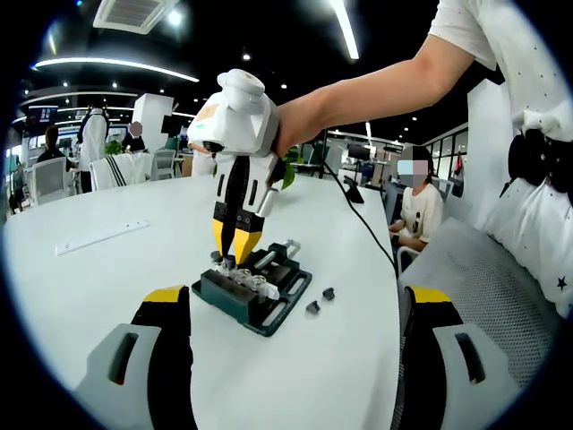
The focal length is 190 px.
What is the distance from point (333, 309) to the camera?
0.790 feet

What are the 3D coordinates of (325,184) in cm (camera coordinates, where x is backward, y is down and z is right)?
(-157.6, -20.2, 27.3)

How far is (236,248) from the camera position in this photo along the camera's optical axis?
0.679ft

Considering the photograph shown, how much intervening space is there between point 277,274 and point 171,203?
540 mm

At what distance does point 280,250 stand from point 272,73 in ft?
15.641

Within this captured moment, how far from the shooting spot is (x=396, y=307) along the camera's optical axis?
0.241m

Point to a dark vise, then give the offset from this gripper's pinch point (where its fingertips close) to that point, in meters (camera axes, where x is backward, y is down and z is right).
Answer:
(259, 310), offset (-0.088, 0.065, -0.045)

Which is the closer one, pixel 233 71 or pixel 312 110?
pixel 233 71

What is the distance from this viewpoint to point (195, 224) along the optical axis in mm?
460

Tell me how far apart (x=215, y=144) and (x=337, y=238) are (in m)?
0.417

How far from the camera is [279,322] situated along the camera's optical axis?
204 mm

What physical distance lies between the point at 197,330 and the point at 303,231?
38.9 centimetres

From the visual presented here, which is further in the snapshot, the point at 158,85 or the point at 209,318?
the point at 158,85

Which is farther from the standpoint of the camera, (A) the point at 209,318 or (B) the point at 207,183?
(B) the point at 207,183

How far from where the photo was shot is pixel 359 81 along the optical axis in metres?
0.178

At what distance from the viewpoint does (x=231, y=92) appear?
0.128 metres

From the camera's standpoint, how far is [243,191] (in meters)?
0.212

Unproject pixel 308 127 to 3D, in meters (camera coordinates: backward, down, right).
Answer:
(-0.198, -0.091, 0.017)
